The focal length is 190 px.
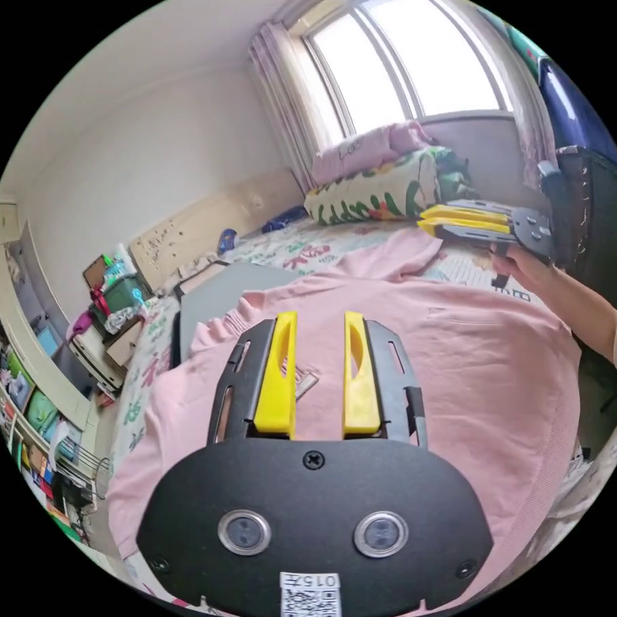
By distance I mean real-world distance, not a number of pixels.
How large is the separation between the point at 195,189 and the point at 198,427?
1.975m

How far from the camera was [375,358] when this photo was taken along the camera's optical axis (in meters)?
0.084

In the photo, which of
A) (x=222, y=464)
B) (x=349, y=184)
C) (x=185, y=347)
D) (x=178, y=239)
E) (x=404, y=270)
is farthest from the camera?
(x=178, y=239)

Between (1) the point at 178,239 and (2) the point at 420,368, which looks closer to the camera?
(2) the point at 420,368

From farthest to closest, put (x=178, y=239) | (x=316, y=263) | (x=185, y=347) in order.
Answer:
(x=178, y=239) → (x=316, y=263) → (x=185, y=347)

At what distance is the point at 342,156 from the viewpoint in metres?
0.847

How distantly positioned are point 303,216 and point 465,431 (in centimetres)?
181.6

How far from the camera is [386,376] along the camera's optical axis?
0.248 ft

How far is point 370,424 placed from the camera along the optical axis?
59 mm

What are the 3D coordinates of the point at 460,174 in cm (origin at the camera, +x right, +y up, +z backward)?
(69.7, 62.9, -58.4)

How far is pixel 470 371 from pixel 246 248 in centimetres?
145.1

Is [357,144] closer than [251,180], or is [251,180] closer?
[357,144]

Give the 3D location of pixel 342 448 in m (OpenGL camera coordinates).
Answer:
(0.009, -0.041, -0.047)

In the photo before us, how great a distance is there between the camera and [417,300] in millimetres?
304

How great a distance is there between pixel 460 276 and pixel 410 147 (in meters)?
0.664

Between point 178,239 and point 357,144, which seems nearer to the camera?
point 357,144

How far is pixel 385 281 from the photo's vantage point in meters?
0.380

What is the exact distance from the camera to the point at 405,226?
2.193 feet

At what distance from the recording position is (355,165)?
0.807m

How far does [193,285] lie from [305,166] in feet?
4.698

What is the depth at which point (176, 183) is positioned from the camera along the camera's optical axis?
1.329 meters

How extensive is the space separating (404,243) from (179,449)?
72.9 centimetres

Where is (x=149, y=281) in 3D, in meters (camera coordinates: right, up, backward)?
(-1.414, 0.240, -1.375)
